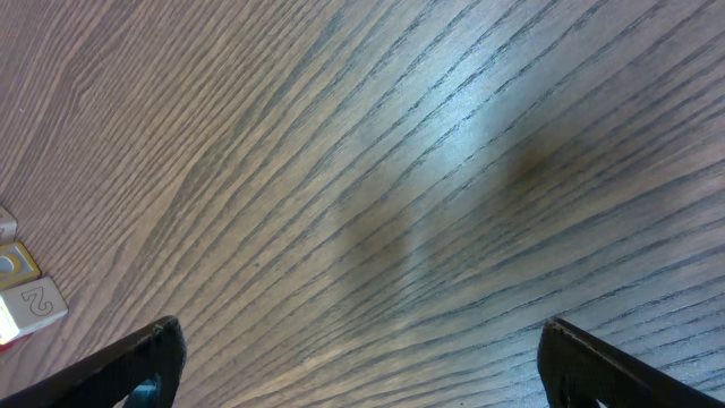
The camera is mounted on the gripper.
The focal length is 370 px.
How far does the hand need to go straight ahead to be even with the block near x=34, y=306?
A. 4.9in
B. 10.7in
A
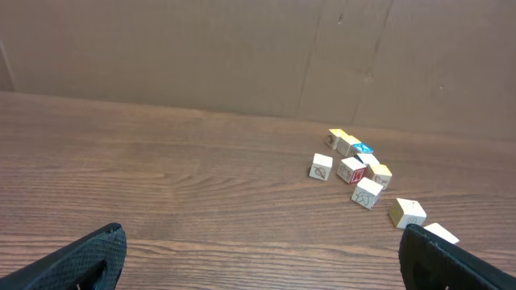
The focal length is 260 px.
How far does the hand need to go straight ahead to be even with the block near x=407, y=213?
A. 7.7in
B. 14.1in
A
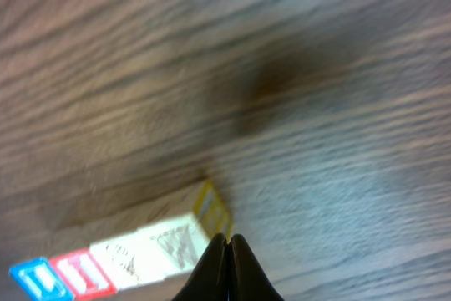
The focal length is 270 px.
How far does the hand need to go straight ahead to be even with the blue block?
1.3in
